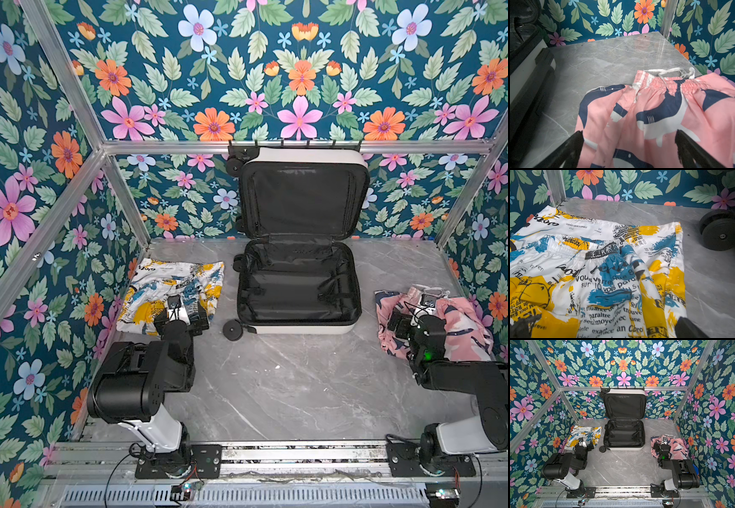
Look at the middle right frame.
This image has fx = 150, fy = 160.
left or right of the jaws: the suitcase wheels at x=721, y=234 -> Looks like right.
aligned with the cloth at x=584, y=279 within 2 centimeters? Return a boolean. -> false
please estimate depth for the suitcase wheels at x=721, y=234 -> Somewhere near 25.6 centimeters.
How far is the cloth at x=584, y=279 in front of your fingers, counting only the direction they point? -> Around 9.5 centimeters to go.
